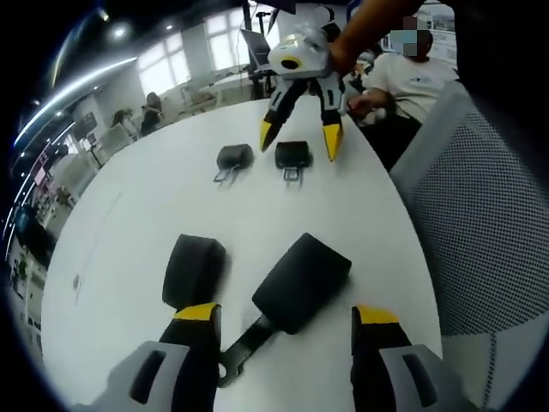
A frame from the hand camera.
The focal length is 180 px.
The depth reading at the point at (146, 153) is 458 mm.
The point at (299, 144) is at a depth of 253 mm.
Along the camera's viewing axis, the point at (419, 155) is 190 mm out.
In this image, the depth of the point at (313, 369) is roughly 109 mm.
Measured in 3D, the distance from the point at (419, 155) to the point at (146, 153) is 724 mm.
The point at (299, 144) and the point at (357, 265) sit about 187 mm from each other.
